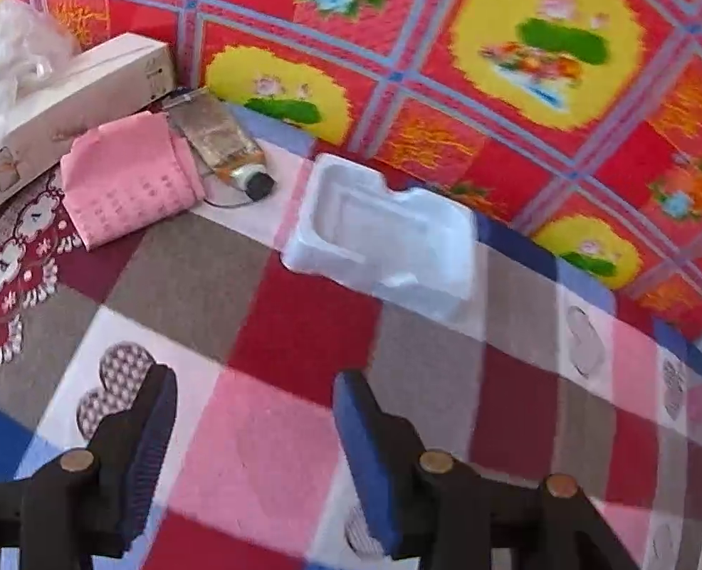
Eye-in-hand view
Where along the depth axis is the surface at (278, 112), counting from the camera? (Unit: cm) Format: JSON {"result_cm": 30.7}
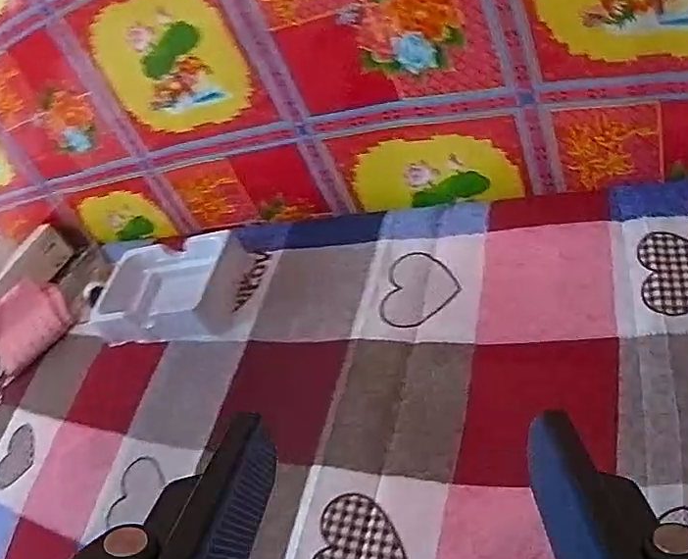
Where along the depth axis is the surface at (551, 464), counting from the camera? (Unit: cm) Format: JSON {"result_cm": 10.2}
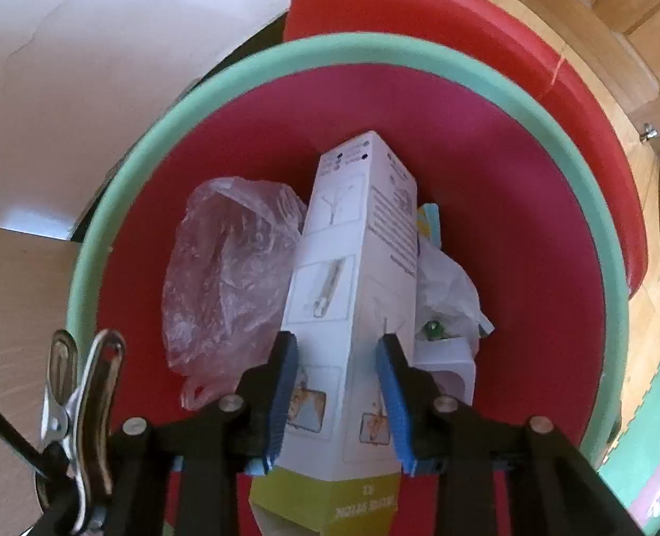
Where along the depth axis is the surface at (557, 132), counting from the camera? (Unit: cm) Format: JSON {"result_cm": 10.2}
